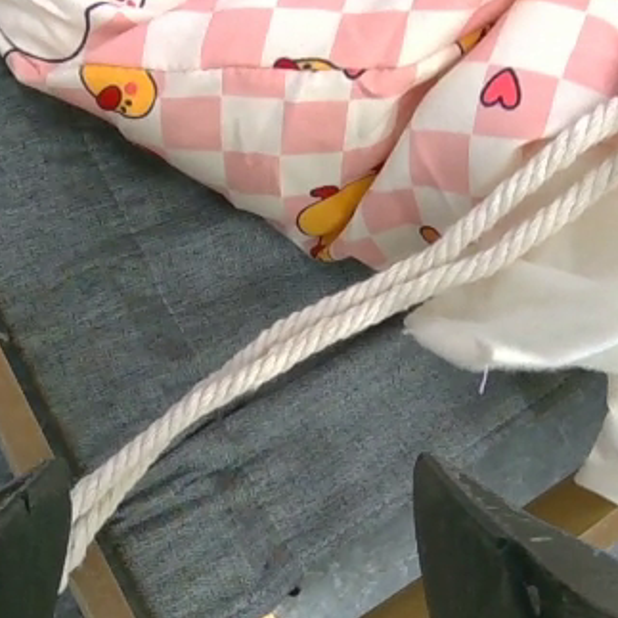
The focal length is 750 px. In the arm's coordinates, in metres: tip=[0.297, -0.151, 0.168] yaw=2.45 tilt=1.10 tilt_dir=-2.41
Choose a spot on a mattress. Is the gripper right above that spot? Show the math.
Mattress: pixel (121, 280)
Where the gripper would land: (163, 502)
Error right in the picture ≈ -0.015 m
Error up in the picture ≈ 0.068 m
Picture right, in the arm's axes = (cos(yaw), sin(yaw)) = (cos(2.45), sin(2.45)) = (-0.770, 0.638)
Picture up, in the arm's axes = (-sin(yaw), cos(yaw)) = (-0.638, -0.770)
Move = error right × picture right + error up × picture up = -0.015 × (-0.770, 0.638) + 0.068 × (-0.638, -0.770) = (-0.032, -0.062) m
Target = tip + move = (0.297, -0.151) + (-0.032, -0.062) = (0.265, -0.213) m
Distance to move = √((-0.032)² + (-0.062)²) = 0.070 m
Lined up (within 0.02 m)? 0.070 ≥ 0.02, so no
